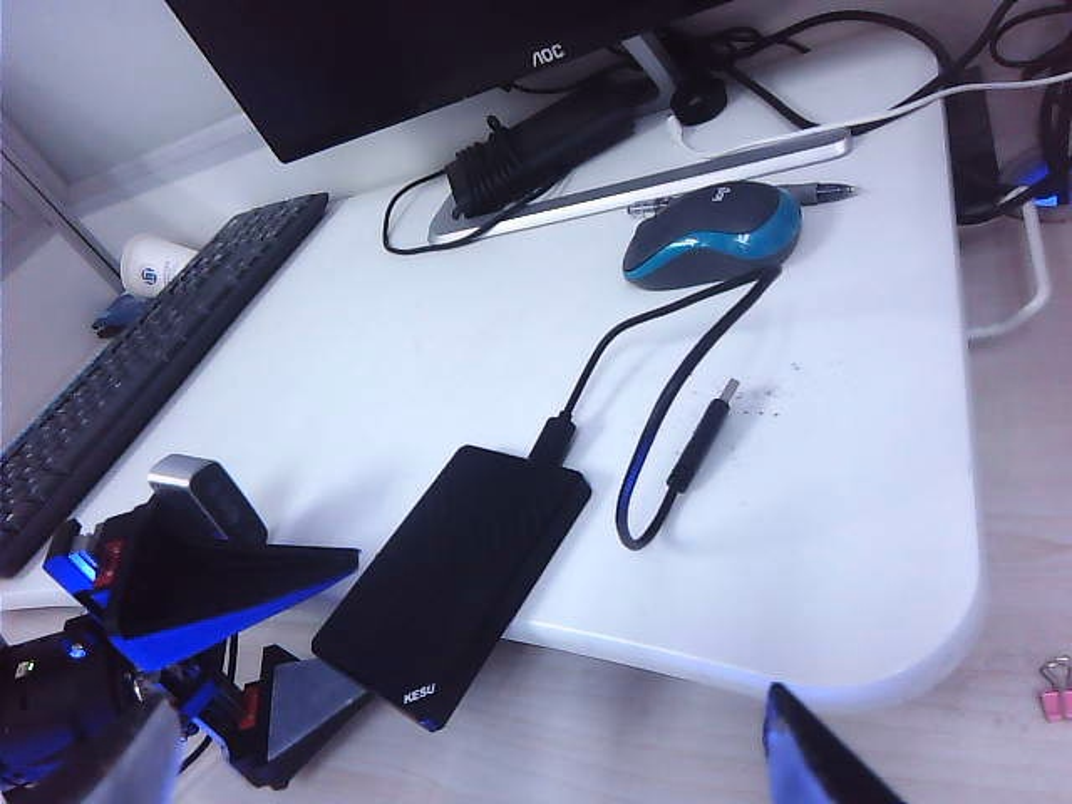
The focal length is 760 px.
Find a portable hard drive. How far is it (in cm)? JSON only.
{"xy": [454, 587], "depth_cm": 31.7}
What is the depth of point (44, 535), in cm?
52.4
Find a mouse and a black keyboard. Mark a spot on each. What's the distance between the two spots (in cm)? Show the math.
Mouse: pixel (712, 235), depth ≈ 38.2 cm
Black keyboard: pixel (143, 371), depth ≈ 61.2 cm
Gap in the image plane ≈ 40.9 cm
Depth gap = 61.2 - 38.2 = 23.0 cm
Distance = √(gap in the image plane² + depth gap²) = √(40.9² + 23.0²) = 46.9 cm
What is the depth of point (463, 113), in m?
0.657
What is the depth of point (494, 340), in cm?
46.0
